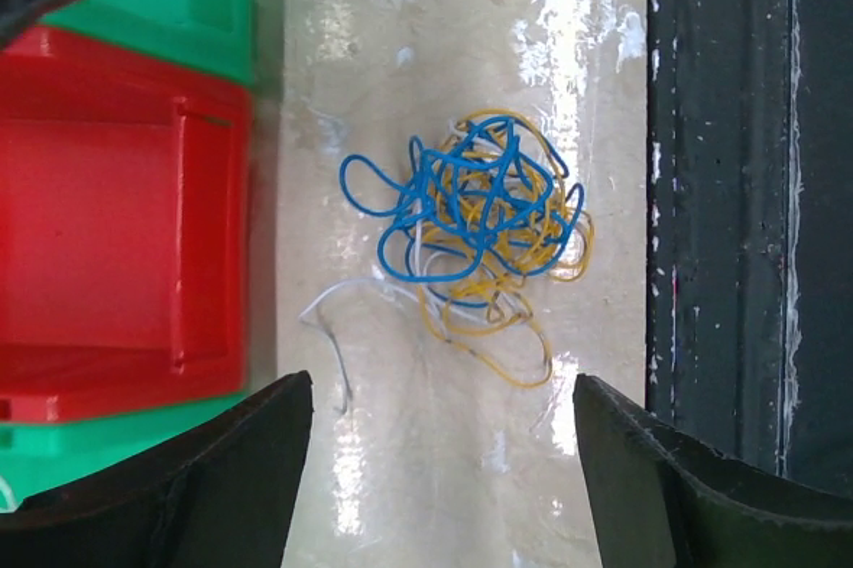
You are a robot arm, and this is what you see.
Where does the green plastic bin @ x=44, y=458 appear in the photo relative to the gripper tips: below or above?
below
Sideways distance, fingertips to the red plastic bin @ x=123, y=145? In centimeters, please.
left: 14.2 cm
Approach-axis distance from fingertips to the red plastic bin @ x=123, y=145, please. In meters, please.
roughly 0.131 m
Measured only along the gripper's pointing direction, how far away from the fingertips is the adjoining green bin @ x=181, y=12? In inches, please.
roughly 4.9 in
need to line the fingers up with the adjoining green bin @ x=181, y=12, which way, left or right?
left
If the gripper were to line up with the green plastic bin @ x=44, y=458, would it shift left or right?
left
